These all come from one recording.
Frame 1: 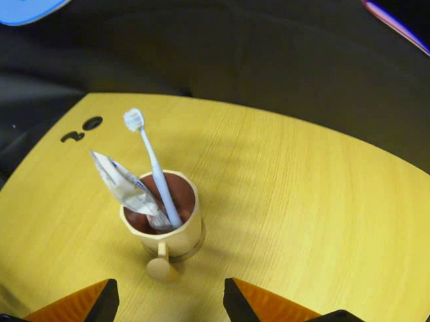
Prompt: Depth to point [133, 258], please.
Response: 25.1 centimetres

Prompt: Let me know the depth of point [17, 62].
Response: 28.8 centimetres

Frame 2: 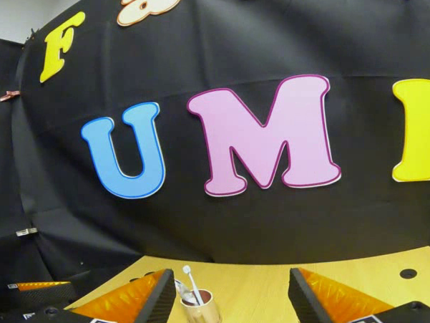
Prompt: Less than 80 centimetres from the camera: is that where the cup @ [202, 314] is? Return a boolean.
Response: true

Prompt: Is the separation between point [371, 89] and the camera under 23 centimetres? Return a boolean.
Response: false

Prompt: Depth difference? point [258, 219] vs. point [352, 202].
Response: 8.9 centimetres

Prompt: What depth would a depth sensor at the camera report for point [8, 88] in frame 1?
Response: 35.4 centimetres

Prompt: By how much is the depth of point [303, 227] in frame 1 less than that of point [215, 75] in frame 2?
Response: 23.6 centimetres

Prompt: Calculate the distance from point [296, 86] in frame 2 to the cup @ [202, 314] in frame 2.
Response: 62.6 centimetres

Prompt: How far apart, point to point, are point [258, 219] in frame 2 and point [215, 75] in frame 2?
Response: 43.8 centimetres

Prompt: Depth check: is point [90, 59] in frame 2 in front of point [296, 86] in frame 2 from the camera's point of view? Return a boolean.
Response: false

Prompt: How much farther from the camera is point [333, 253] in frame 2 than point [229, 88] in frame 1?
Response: 18.6 centimetres

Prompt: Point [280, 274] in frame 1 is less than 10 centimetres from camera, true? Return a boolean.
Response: false

